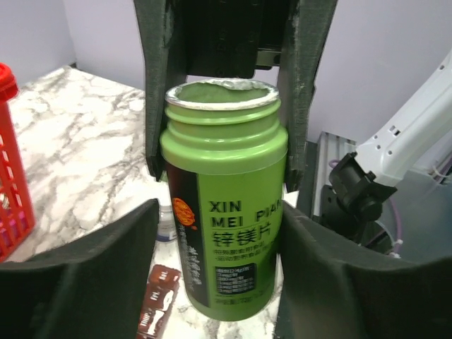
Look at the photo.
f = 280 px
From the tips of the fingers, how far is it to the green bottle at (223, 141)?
6.8 cm
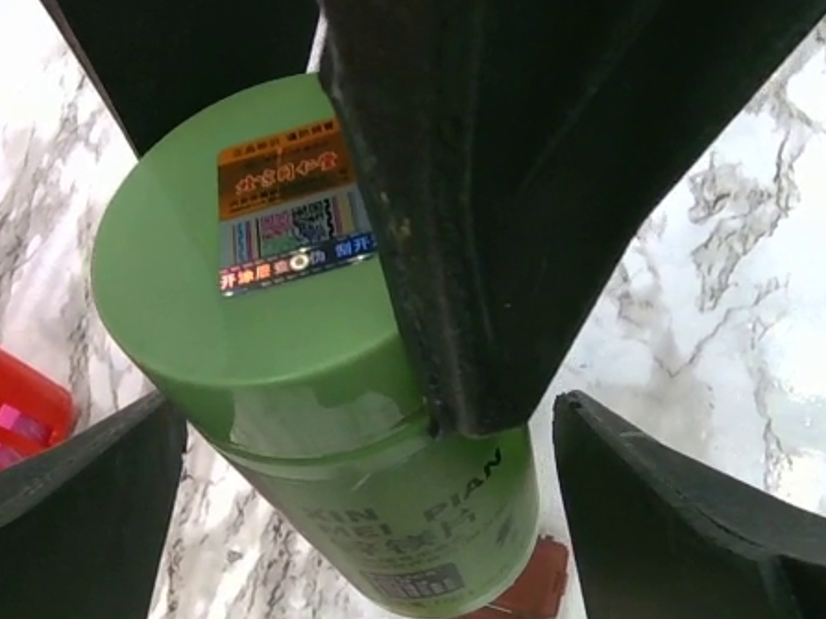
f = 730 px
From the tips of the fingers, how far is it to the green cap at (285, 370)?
7.8 cm
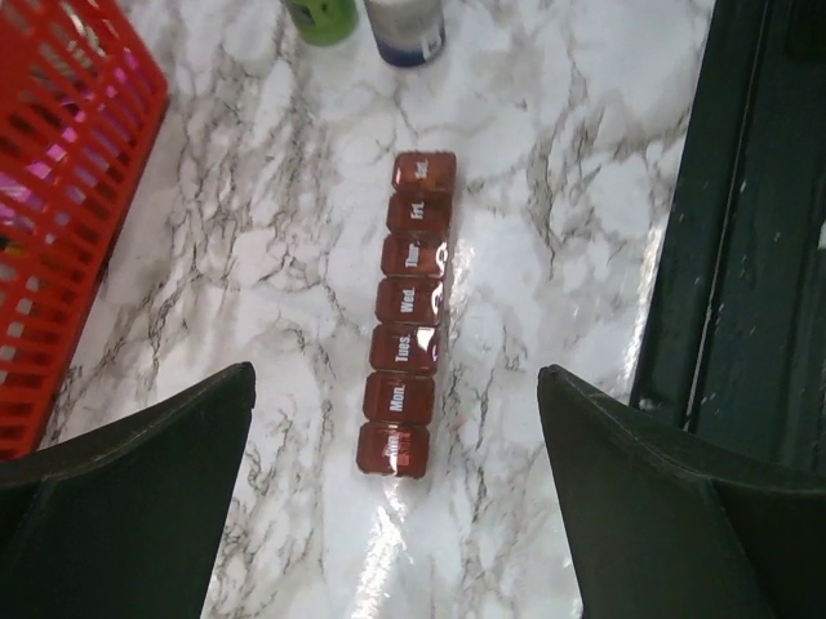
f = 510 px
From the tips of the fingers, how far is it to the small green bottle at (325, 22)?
32.2 cm
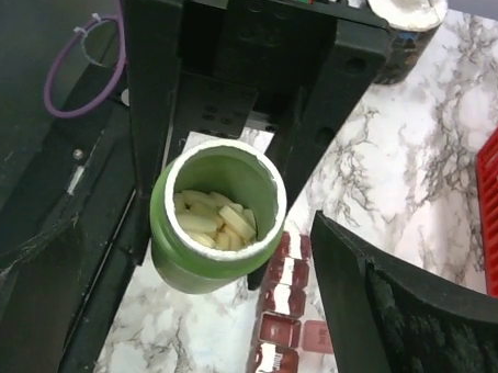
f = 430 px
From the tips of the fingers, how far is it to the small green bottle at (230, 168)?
2.9 cm
